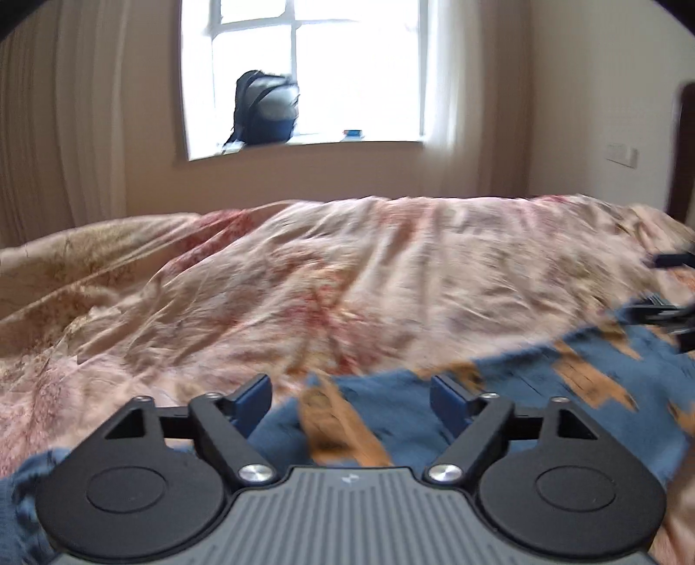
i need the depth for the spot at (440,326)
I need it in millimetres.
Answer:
276 mm
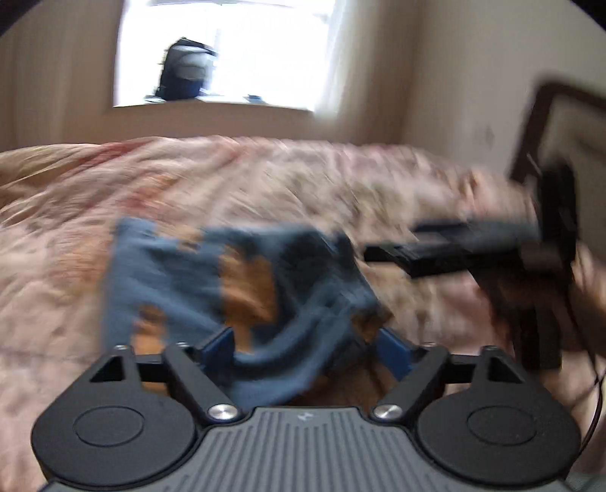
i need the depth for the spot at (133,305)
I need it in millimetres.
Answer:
155 mm
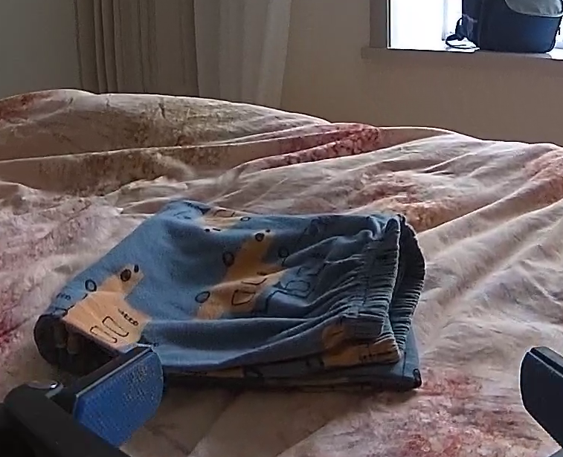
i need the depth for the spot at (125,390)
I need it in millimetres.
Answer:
116 mm
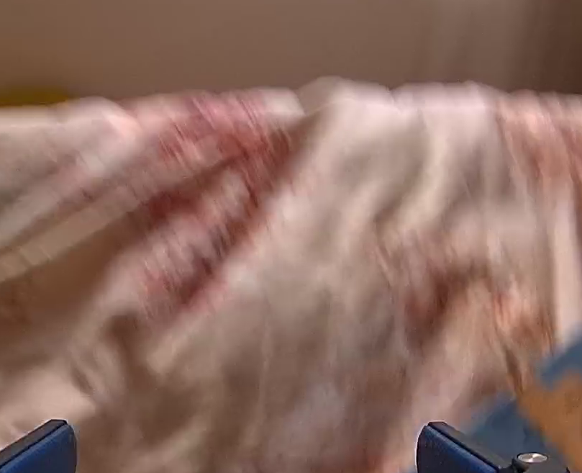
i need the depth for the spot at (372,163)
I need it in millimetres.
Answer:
326 mm
